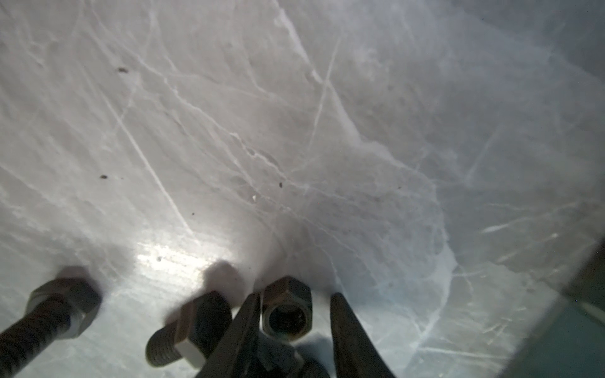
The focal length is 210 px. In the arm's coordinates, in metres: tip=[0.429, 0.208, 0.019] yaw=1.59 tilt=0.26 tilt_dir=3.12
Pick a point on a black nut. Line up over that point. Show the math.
Black nut: at (286, 295)
Spot straight below the gripper: (293, 304)
Offset right in the image: about -0.003 m
Offset up in the image: about 0.010 m
Image right, in the arm's axes = (cos(yaw), sin(yaw)) = (cos(1.59), sin(1.59)) = (-0.019, 1.000)
Image up, in the arm's axes = (-sin(yaw), cos(yaw)) = (-1.000, -0.019)
Move = offset right * image right + offset up * image up = -0.003 * (-0.019, 1.000) + 0.010 * (-1.000, -0.019) = (-0.010, -0.003) m
Goal = tip + move = (0.429, 0.208) + (-0.010, -0.003) = (0.419, 0.205) m
Distance to move = sqrt((-0.010)^2 + (-0.003)^2) = 0.010 m
Lined up to begin with (within 0.02 m)? 0.010 < 0.02, so yes
